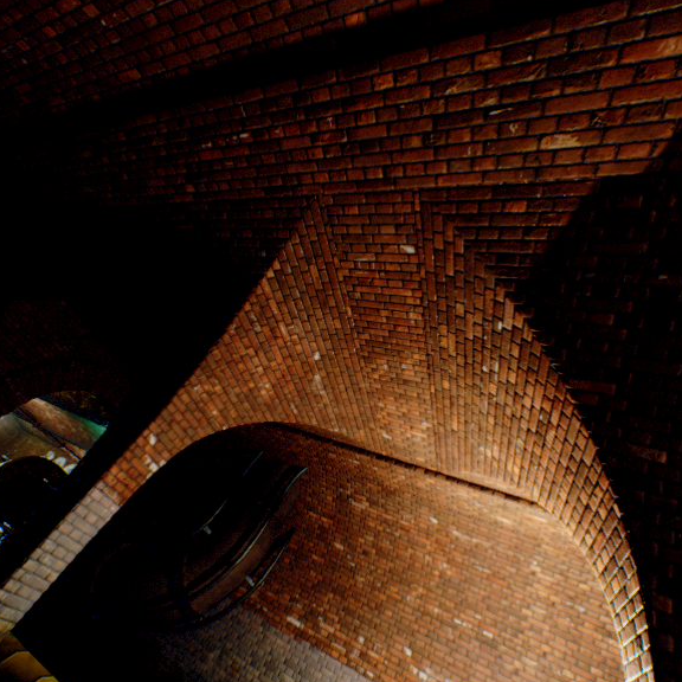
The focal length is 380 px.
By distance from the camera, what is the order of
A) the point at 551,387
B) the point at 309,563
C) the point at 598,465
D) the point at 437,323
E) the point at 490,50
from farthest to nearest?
the point at 309,563 > the point at 437,323 > the point at 551,387 > the point at 598,465 > the point at 490,50

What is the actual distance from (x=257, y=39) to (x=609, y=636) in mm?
8059

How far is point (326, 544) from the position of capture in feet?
24.1

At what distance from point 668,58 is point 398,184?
151cm

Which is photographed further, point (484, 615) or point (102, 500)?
point (484, 615)

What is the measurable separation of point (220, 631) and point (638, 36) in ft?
30.5

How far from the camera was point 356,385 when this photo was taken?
4990 millimetres

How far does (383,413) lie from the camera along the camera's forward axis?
17.1ft

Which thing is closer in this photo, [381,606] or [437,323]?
[437,323]

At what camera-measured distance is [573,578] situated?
18.0ft

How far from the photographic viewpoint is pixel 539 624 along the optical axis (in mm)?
5693

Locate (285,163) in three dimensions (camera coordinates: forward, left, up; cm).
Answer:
(319, 46, 147)

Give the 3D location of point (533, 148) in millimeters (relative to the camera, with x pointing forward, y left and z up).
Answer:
(2391, -1162, 1165)

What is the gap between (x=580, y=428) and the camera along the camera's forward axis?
2.72 meters

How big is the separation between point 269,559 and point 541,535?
517cm

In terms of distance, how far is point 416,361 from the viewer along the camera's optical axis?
4.25m

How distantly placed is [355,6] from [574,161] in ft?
5.27

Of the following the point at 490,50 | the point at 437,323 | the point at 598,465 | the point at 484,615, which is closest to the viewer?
the point at 490,50

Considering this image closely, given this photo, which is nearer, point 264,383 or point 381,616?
point 264,383

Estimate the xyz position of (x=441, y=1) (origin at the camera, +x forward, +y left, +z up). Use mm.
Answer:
(2195, -550, 1880)

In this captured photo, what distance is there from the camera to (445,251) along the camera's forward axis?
3151 mm

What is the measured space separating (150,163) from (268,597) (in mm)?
7554

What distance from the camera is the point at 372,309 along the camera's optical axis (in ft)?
13.2
